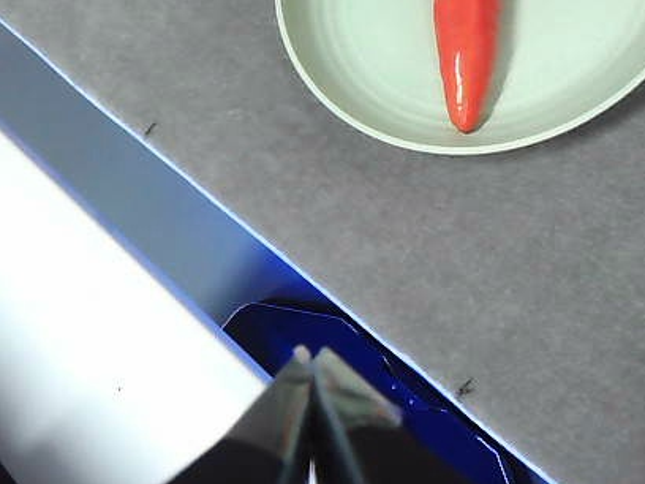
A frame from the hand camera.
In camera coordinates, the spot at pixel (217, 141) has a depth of 0.377 meters.
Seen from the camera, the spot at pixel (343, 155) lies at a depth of 0.355 meters.
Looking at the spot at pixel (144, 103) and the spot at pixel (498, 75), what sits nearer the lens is the spot at pixel (498, 75).
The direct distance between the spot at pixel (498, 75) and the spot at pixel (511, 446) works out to 0.168 meters.
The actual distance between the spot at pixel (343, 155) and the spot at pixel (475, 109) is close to 0.069 meters.
